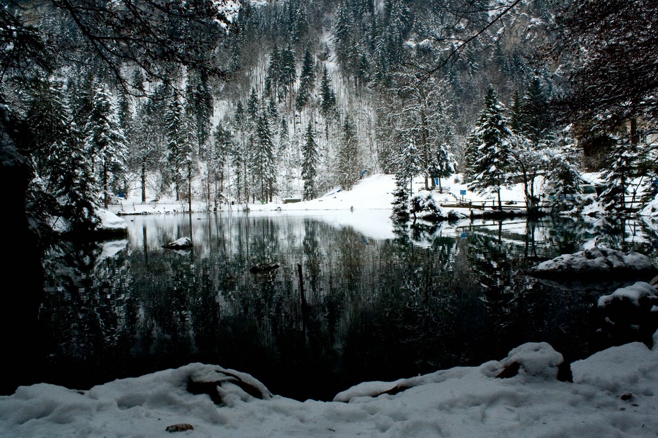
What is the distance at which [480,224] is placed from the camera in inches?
1307

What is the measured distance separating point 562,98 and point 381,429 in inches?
245

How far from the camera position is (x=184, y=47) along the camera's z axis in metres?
4.61

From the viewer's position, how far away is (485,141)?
39906 mm

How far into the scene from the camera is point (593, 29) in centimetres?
578

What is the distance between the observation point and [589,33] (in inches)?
225

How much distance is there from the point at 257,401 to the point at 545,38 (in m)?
8.65

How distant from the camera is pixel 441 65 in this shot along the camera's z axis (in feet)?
13.9

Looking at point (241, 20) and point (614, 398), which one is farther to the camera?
point (241, 20)

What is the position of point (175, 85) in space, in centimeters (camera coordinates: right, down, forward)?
(-247, -214, 535)

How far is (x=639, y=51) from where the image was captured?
530cm

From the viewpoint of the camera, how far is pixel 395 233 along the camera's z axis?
88.5 feet

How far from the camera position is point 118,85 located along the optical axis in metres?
4.88

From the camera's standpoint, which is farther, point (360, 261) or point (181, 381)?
point (360, 261)

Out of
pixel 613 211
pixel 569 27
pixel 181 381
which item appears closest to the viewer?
pixel 181 381

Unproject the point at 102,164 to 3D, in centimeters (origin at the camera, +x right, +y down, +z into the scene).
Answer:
(-3197, -777, 4709)

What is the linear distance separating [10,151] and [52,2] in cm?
693

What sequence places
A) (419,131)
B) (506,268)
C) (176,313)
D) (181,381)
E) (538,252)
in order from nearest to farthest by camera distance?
(181,381), (176,313), (506,268), (538,252), (419,131)

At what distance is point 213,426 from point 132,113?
88.5 meters

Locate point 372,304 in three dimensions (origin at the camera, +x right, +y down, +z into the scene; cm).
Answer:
(127, 251, 980)

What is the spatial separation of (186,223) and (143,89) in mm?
40173

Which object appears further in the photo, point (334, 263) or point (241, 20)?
point (334, 263)

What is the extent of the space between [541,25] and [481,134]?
36.6 m
